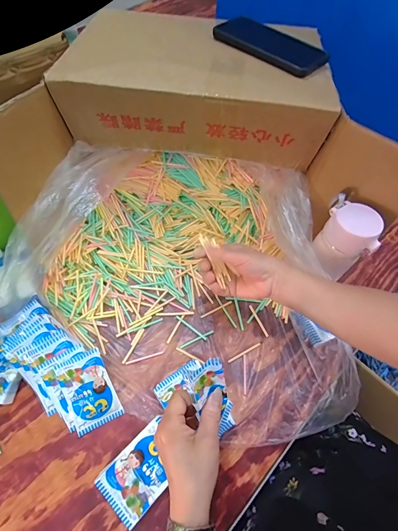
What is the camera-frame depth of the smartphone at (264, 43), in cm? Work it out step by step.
Opposite edges: (217, 24), (320, 68)
Physical size across the view ~ 16.3 cm
Size in the image = sqrt((320 - 217)**2 + (68 - 24)**2) = 112 px
Focal length ~ 310 px
Depth = focal length * physical size / size in the image = 310 * 16.3 / 112 = 45.1 cm
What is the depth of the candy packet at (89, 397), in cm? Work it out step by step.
Opposite edges: (72, 356), (101, 425)
Physical size across the view ~ 10.7 cm
Size in the image = sqrt((101 - 72)**2 + (425 - 356)**2) = 75 px
Depth = focal length * physical size / size in the image = 310 * 10.7 / 75 = 44.2 cm
